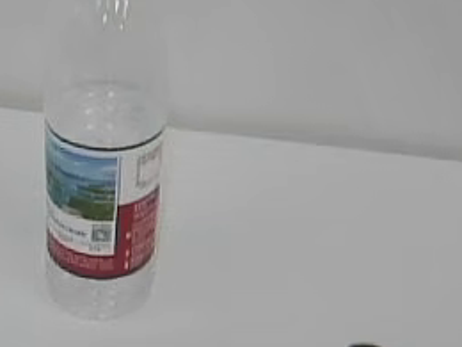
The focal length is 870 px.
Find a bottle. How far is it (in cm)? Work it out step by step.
Location: (107, 107)
Edge pixels: (47, 121), (164, 121)
Size in the image = 164 - 47 = 117 px
True size ≈ 5.8 cm
Depth = focal length × true size / size in the image = 870 × 5.8 / 117 = 43.1 cm
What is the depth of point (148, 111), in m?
0.424
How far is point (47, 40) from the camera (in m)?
0.654
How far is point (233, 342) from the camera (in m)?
0.496
